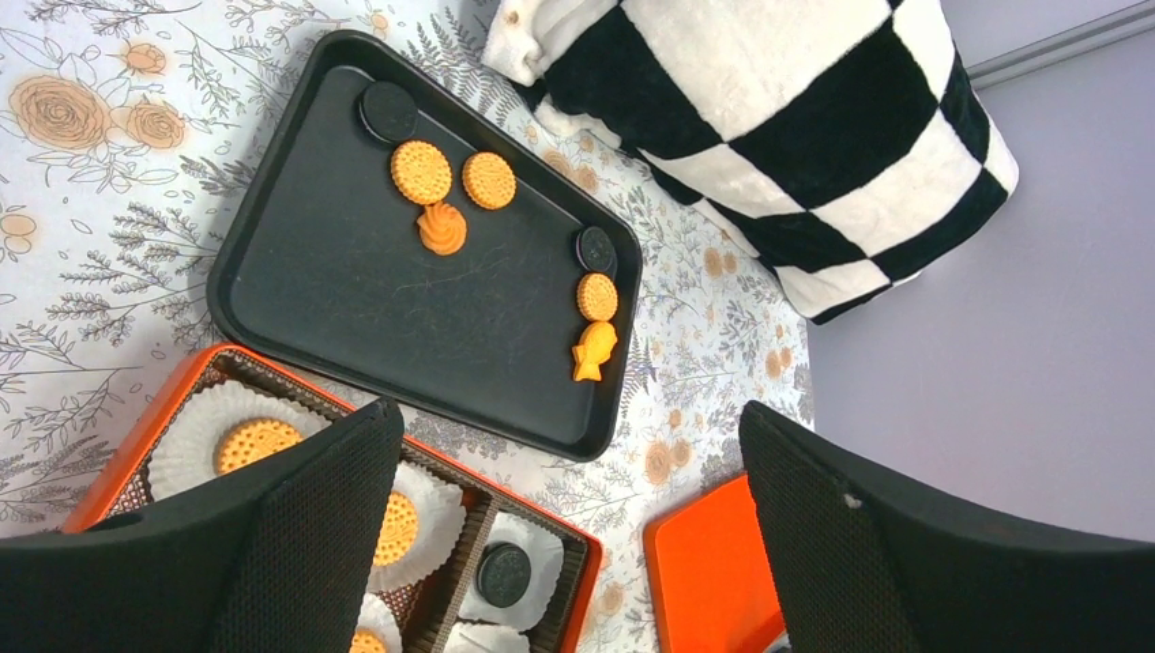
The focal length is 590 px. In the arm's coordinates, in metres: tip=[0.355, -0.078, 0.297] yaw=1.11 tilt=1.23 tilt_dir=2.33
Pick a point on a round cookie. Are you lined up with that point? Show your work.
Round cookie: pixel (258, 438)
Going straight down, the gripper lands at: (256, 433)
Gap right in the picture ≈ 0.001 m
Gap up in the picture ≈ -0.003 m
Picture right, in the arm's axes = (cos(yaw), sin(yaw)) = (cos(1.11), sin(1.11)) = (0.445, 0.896)
Picture up, in the arm's axes = (-sin(yaw), cos(yaw)) = (-0.896, 0.445)
Move = gap right * picture right + gap up * picture up = 0.001 * (0.445, 0.896) + (-0.003) * (-0.896, 0.445) = (0.003, 0.000) m
New position = tip + move = (0.355, -0.078) + (0.003, 0.000) = (0.358, -0.078) m
Length of the move = sqrt(0.003^2 + 0.000^2) = 0.003 m
Lined up (within 0.02 m)? 0.003 < 0.02, so yes
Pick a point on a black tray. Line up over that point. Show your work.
Black tray: pixel (447, 332)
Going straight down, the gripper lands at: (256, 433)
Gap right in the picture ≈ 0.132 m
Gap up in the picture ≈ 0.083 m
Picture right, in the arm's axes = (cos(yaw), sin(yaw)) = (cos(1.11), sin(1.11)) = (0.445, 0.896)
Picture up, in the arm's axes = (-sin(yaw), cos(yaw)) = (-0.896, 0.445)
Move = gap right * picture right + gap up * picture up = 0.132 * (0.445, 0.896) + 0.083 * (-0.896, 0.445) = (-0.016, 0.155) m
New position = tip + move = (0.355, -0.078) + (-0.016, 0.155) = (0.339, 0.077) m
Length of the move = sqrt((-0.016)^2 + 0.155^2) = 0.156 m
Lined up before moving (within 0.02 m)? 0.156 >= 0.02, so no
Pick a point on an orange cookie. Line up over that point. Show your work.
Orange cookie: pixel (418, 163)
Going straight down, the gripper lands at: (256, 433)
Gap right in the picture ≈ 0.090 m
Gap up in the picture ≈ 0.205 m
Picture right, in the arm's axes = (cos(yaw), sin(yaw)) = (cos(1.11), sin(1.11)) = (0.445, 0.896)
Picture up, in the arm's axes = (-sin(yaw), cos(yaw)) = (-0.896, 0.445)
Move = gap right * picture right + gap up * picture up = 0.090 * (0.445, 0.896) + 0.205 * (-0.896, 0.445) = (-0.144, 0.172) m
New position = tip + move = (0.355, -0.078) + (-0.144, 0.172) = (0.211, 0.094) m
Length of the move = sqrt((-0.144)^2 + 0.172^2) = 0.224 m
Lined up before moving (within 0.02 m)? 0.224 >= 0.02, so no
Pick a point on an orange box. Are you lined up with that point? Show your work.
Orange box: pixel (426, 601)
Going straight down, the gripper lands at: (256, 433)
Gap right in the picture ≈ 0.118 m
Gap up in the picture ≈ -0.109 m
Picture right, in the arm's axes = (cos(yaw), sin(yaw)) = (cos(1.11), sin(1.11)) = (0.445, 0.896)
Picture up, in the arm's axes = (-sin(yaw), cos(yaw)) = (-0.896, 0.445)
Move = gap right * picture right + gap up * picture up = 0.118 * (0.445, 0.896) + (-0.109) * (-0.896, 0.445) = (0.150, 0.057) m
New position = tip + move = (0.355, -0.078) + (0.150, 0.057) = (0.505, -0.021) m
Length of the move = sqrt(0.150^2 + 0.057^2) = 0.160 m
Lined up (within 0.02 m)? 0.160 >= 0.02, so no
